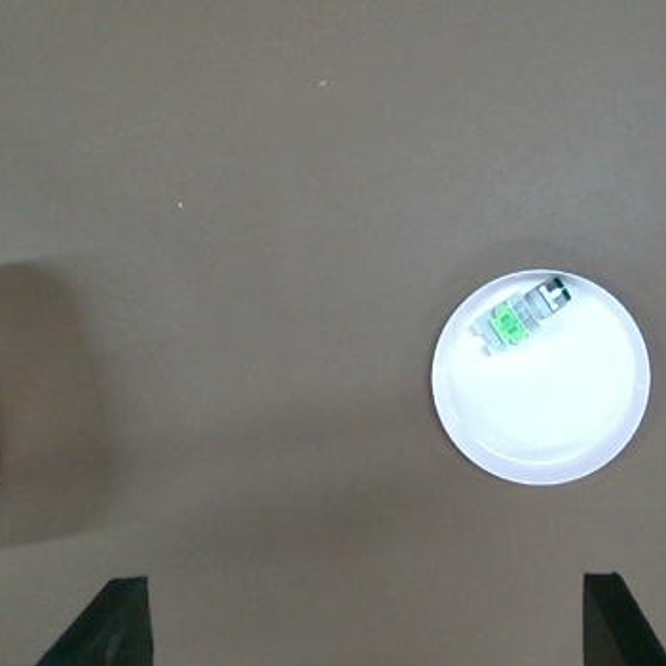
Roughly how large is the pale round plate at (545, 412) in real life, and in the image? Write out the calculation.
Real span ≈ 18.5 cm
Edges: (433, 377), (649, 377)
Apparent span = 649 − 433 = 216 px
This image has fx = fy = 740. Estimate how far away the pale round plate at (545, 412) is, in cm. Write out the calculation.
Depth = focal length × real span ÷ apparent span = 740 × 18.5 ÷ 216 = 63.4 cm
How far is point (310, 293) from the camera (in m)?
0.655
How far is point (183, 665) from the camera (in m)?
0.680
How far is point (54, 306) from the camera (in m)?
0.671
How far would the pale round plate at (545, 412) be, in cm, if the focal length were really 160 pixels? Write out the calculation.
Depth = focal length × real span ÷ apparent span = 160 × 18.5 ÷ 216 = 13.7 cm
